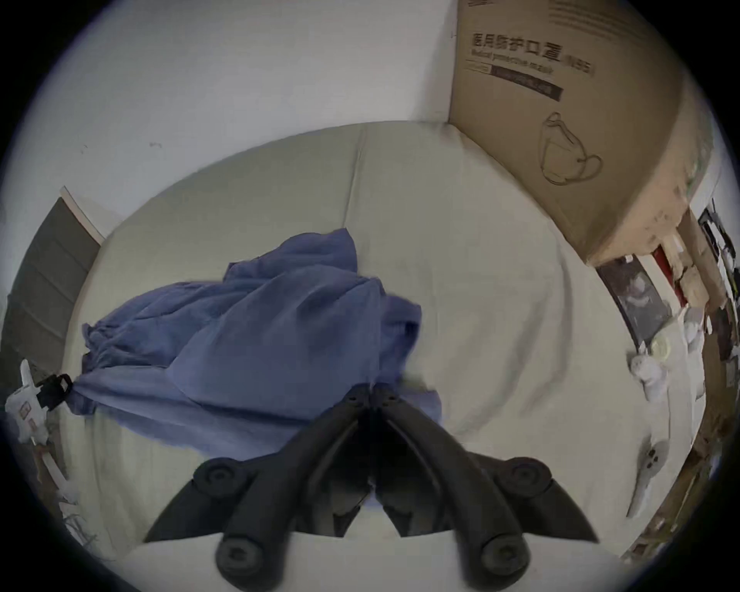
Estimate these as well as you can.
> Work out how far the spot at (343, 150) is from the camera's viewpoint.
15.3 inches.
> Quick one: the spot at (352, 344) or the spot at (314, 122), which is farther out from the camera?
The spot at (314, 122).
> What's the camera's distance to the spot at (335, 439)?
2.6 inches.
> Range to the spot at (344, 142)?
16.2 inches.
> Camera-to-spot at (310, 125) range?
19.1 inches.
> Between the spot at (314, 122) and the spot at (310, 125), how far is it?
0.6 inches.
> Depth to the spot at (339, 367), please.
6.3 inches.
